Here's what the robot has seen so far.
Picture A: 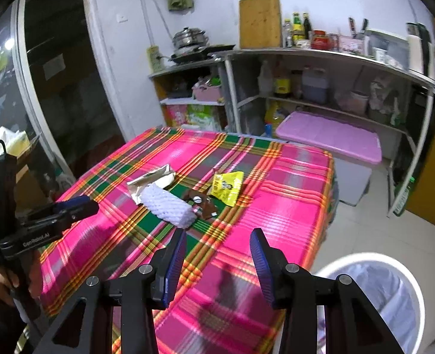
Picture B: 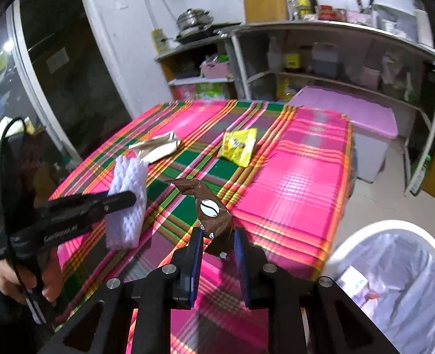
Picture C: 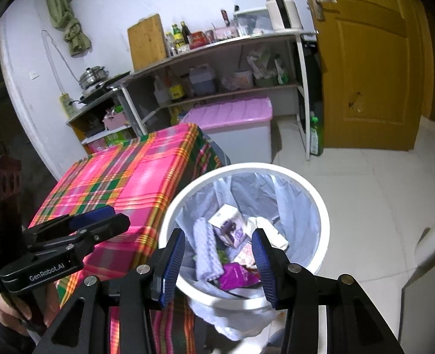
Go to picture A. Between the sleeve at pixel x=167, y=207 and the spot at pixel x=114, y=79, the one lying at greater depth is the spot at pixel x=114, y=79.
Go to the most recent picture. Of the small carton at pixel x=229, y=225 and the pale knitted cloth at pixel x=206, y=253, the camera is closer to the pale knitted cloth.
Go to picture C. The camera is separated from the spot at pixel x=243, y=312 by 6.4 inches.
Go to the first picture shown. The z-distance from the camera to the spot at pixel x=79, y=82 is 75.5 inches.
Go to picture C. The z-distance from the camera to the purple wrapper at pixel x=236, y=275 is 9.5 inches.
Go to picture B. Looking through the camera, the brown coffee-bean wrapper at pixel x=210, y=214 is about 5.0 inches away.
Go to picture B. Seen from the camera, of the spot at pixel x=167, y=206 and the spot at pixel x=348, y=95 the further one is the spot at pixel x=348, y=95.
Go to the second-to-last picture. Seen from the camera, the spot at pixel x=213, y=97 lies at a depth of 48.6 inches.
